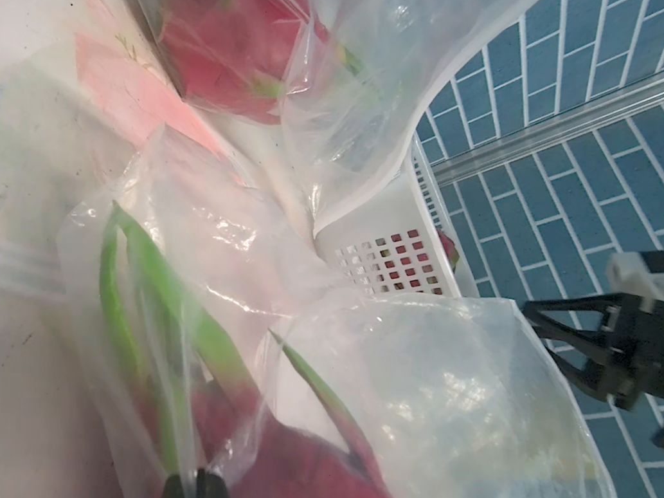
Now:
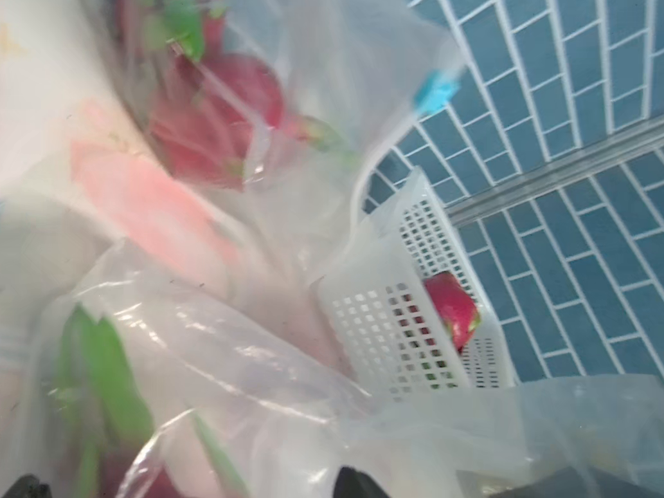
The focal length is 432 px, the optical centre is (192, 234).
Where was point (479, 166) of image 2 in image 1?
[463, 127]
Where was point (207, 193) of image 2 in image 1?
[214, 122]
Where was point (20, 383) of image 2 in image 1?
[31, 311]
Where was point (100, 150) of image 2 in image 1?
[108, 53]
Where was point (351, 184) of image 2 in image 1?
[414, 99]
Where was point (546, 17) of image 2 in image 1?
out of view
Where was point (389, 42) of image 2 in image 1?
out of view
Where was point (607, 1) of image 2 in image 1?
out of view
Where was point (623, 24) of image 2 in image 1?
out of view
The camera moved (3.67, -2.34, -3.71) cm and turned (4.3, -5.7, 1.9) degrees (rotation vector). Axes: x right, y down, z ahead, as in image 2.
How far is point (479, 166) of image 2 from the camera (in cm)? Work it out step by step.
Same point in image 1: (463, 127)
Lens distortion: small, but non-square pixels can throw off triangulation
Depth ~ 70.7 cm
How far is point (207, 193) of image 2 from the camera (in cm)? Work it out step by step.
Same point in image 1: (214, 122)
Lens distortion: small, but non-square pixels can throw off triangulation
Depth ~ 37.3 cm
